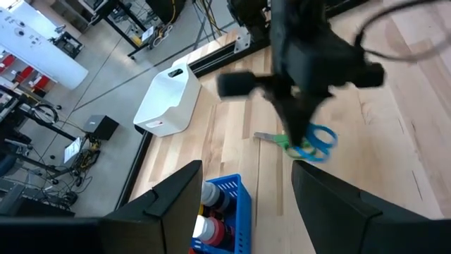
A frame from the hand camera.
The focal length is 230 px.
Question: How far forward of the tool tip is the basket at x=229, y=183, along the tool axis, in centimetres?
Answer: Approximately 21.4cm.

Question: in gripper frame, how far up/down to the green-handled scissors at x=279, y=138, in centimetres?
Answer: Down: 9.9cm.

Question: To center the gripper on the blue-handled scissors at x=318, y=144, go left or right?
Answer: Right.

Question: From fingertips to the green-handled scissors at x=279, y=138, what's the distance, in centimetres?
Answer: Approximately 30.8cm.

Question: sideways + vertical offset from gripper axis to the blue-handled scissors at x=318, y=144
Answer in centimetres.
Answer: Right: 10.9cm, then down: 6.5cm.

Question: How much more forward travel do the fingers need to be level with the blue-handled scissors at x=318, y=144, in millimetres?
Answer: Approximately 178mm.

